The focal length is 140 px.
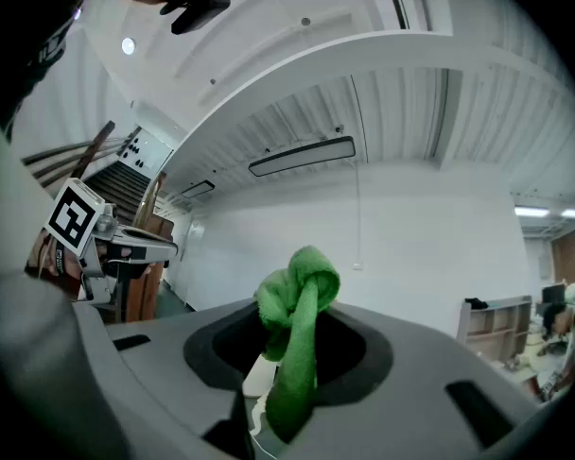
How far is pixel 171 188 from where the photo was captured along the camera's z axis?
3109 mm

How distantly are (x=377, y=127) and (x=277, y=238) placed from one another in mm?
1646

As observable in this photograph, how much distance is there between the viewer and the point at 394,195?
122.1 cm

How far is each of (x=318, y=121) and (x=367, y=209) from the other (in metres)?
1.02

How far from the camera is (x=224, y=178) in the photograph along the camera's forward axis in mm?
2453

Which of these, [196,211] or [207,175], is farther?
[196,211]

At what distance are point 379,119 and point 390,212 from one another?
2.953 ft

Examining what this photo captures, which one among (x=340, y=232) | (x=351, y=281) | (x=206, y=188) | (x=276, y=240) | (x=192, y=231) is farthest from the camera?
(x=192, y=231)

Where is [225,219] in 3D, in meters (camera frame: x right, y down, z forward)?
(-1.144, -0.193, 2.521)

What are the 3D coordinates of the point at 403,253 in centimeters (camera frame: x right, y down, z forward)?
(99.5, 20.4, 102.2)

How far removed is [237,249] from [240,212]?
68.0 cm

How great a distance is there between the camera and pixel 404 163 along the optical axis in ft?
4.16

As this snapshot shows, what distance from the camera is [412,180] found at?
1.17m

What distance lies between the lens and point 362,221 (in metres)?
1.31

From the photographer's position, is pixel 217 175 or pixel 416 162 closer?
pixel 416 162

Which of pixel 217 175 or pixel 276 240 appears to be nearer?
pixel 276 240

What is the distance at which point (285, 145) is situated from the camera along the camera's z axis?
5.194 feet

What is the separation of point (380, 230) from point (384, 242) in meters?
0.12

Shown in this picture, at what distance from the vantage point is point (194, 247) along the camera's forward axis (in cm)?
281.3

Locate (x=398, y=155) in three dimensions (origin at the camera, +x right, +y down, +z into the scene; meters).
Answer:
(1.263, -0.855, 1.273)

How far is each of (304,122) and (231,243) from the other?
1925 millimetres

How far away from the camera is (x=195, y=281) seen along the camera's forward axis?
2.35 metres

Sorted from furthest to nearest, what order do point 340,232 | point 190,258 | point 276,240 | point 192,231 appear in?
1. point 192,231
2. point 190,258
3. point 276,240
4. point 340,232
